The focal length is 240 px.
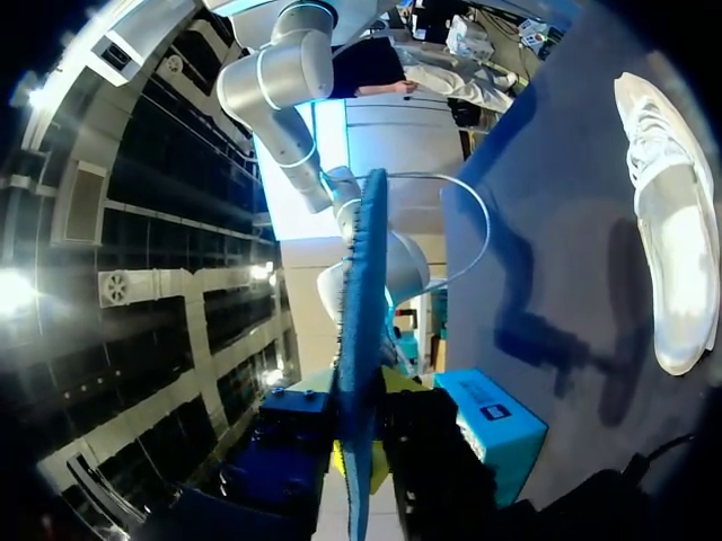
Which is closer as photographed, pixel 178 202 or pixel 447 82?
pixel 447 82

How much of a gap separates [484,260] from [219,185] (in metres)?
5.40

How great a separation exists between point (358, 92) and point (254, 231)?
517.9cm

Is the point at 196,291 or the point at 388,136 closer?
the point at 388,136

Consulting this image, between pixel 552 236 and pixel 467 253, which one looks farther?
pixel 467 253

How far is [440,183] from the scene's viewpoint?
2005mm

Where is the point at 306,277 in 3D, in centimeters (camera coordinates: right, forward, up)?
(-50.4, 226.5, -1.7)

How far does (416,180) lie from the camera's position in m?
2.02

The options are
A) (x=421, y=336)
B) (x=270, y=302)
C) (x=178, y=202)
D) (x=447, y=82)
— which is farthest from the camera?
(x=270, y=302)

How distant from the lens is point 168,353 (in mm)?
3027

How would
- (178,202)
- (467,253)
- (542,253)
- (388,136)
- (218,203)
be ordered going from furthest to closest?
(218,203) → (178,202) → (388,136) → (467,253) → (542,253)

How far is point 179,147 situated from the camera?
3.08 metres

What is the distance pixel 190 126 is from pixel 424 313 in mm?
5243

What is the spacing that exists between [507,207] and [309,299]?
6.901 ft

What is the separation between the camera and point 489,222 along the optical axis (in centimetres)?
54.8

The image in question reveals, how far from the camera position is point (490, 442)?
0.28 metres

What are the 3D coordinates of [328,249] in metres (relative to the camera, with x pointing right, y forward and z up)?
(-0.272, 2.168, 0.242)

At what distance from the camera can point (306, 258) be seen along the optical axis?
2195mm

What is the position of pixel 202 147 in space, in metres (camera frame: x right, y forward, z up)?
(-3.260, 3.650, 2.698)

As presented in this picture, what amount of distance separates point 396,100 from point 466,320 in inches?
85.77

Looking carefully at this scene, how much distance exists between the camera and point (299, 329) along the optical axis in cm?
246.8

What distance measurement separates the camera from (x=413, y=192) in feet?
6.70

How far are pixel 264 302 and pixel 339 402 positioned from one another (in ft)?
21.07
